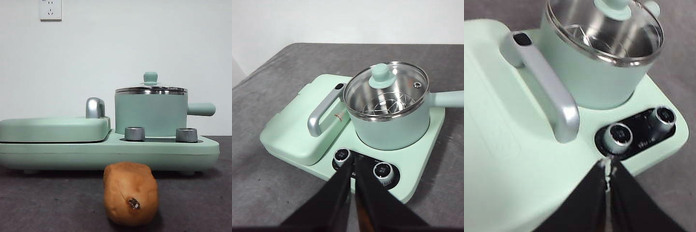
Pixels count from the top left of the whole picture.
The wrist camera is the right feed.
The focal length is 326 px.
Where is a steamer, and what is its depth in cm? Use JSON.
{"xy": [596, 69], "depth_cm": 37.3}
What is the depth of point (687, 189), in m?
0.464
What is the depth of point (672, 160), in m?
0.491
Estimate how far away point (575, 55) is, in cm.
36.7
